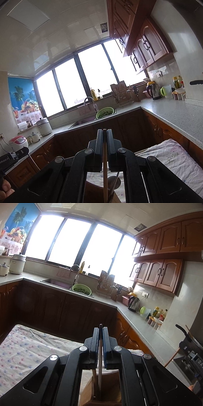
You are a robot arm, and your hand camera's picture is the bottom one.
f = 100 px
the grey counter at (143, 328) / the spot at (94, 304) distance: 0.68 metres.
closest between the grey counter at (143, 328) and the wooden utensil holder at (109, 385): The wooden utensil holder.
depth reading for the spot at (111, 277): 1.66 metres.
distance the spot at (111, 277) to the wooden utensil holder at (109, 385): 1.63 metres.
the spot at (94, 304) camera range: 1.28 metres.
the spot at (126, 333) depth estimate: 0.95 metres.
